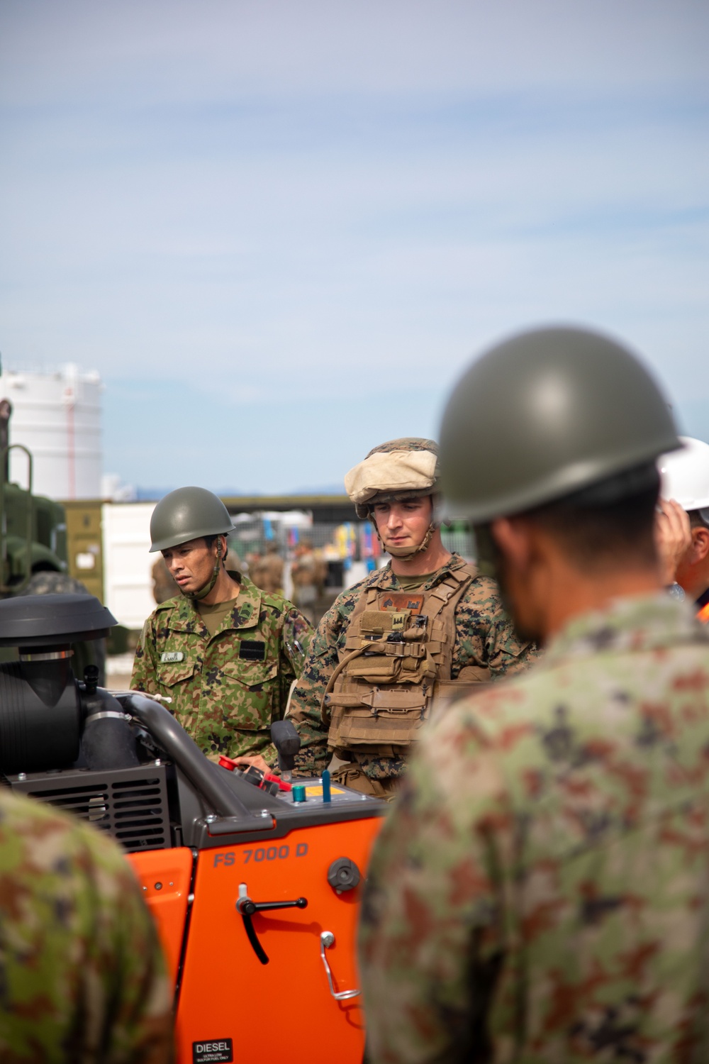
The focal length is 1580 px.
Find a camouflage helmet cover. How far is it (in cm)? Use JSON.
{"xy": [393, 474], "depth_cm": 363.3}
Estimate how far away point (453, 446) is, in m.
2.162
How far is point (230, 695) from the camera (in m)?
4.087
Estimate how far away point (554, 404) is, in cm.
210.2
